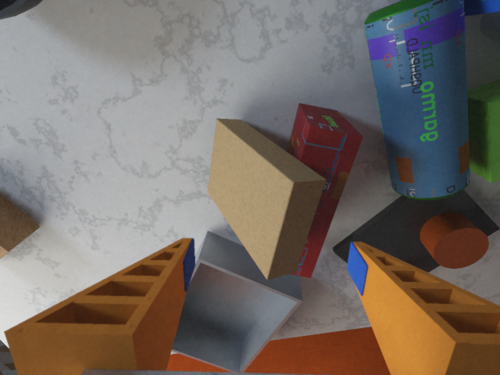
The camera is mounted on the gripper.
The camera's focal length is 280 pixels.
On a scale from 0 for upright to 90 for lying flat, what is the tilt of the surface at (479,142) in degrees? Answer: 0 degrees.
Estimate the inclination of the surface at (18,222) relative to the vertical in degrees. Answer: 0 degrees.
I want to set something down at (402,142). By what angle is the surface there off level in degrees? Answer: 51 degrees.
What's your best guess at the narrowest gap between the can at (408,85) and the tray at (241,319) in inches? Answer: 5 inches.
